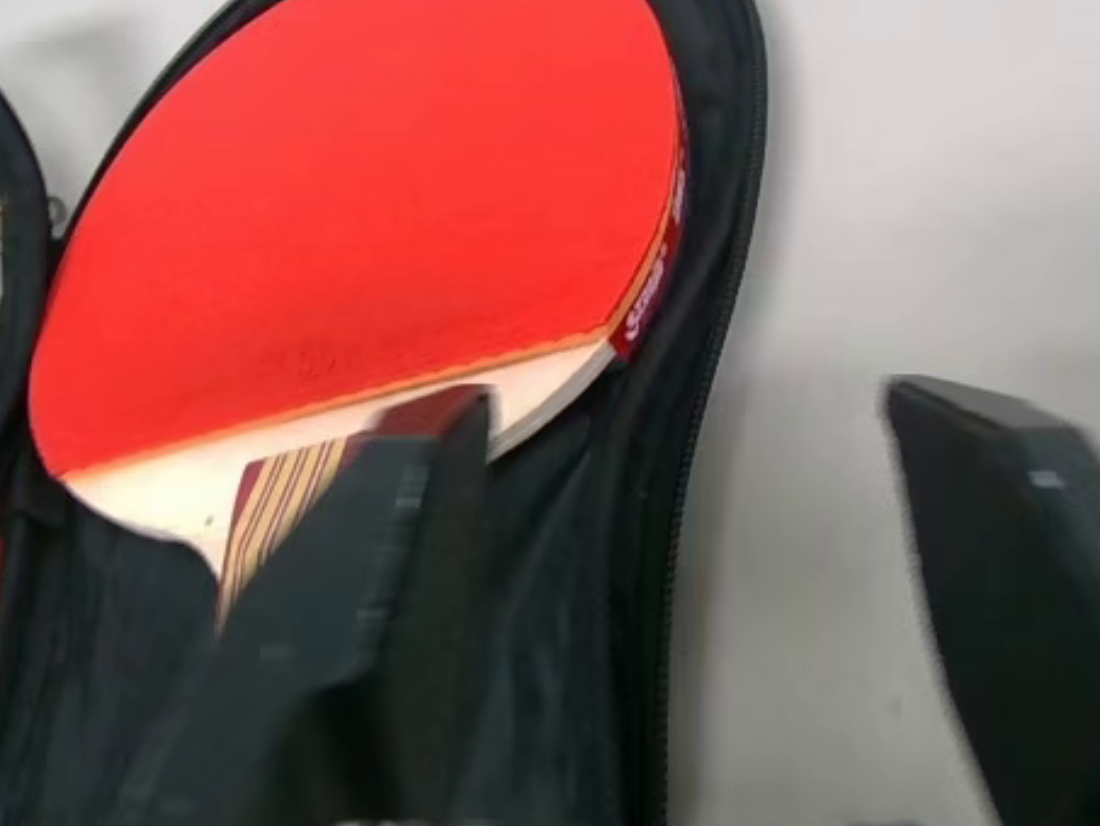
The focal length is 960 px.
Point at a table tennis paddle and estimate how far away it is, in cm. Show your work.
Pixel: (409, 190)
Edge pixels: (33, 422), (672, 71)
Size in pixels = √((672 − 33)² + (422 − 71)²) = 729 px
Real size ≈ 14.2 cm
Depth = focal length × real size ÷ size in pixels = 960 × 14.2 ÷ 729 = 18.7 cm
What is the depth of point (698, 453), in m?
0.165
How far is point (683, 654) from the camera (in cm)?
14.7
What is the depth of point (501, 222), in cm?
17.1
